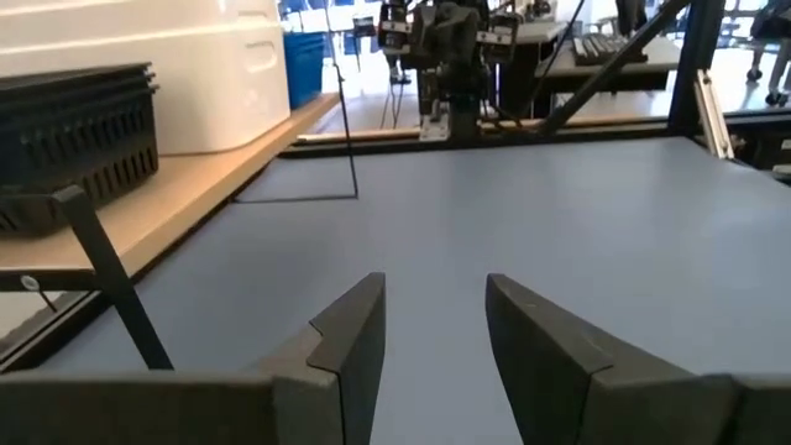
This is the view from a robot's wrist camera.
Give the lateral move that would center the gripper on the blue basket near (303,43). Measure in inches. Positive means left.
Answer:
4.7
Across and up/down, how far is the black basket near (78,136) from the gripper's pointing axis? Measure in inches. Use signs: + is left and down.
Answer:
(6.8, -1.2)
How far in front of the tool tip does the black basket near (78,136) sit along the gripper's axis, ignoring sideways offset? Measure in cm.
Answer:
10.6
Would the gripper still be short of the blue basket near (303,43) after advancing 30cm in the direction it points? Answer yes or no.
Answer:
yes
